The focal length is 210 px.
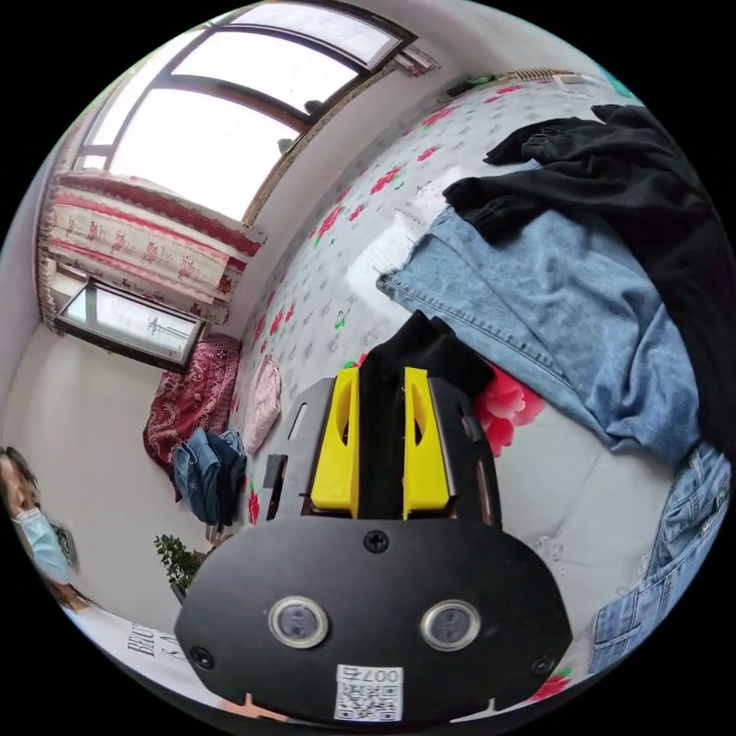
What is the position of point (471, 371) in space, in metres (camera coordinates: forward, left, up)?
(0.191, -0.097, 0.005)

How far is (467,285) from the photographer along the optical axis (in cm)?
24.3

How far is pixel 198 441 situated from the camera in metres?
0.69

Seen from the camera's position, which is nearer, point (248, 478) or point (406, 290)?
point (406, 290)

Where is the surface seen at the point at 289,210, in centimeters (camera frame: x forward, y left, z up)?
(104.2, 49.5, 102.4)

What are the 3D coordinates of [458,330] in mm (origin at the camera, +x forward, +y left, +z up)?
(238, -105, 55)

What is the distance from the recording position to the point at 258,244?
111.2cm

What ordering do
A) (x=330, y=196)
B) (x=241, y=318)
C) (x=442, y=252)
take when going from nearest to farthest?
(x=442, y=252)
(x=330, y=196)
(x=241, y=318)

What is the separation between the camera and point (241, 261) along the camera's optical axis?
1195mm

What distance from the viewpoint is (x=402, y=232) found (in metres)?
0.40

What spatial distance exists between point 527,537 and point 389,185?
86.5cm

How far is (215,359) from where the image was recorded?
148.6cm

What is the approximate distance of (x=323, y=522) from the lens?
49 millimetres

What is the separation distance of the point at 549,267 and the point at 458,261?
0.13m

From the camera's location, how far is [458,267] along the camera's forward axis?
26.1 cm

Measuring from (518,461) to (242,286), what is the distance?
5.787ft

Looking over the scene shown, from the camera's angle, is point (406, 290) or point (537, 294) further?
point (406, 290)

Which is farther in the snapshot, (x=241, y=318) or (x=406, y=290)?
(x=241, y=318)

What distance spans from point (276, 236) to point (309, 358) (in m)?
1.16

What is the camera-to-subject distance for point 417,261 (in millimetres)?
326

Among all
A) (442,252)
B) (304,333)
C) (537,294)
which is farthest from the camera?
(304,333)

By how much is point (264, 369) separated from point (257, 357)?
1.374ft

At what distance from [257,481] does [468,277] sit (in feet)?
2.53
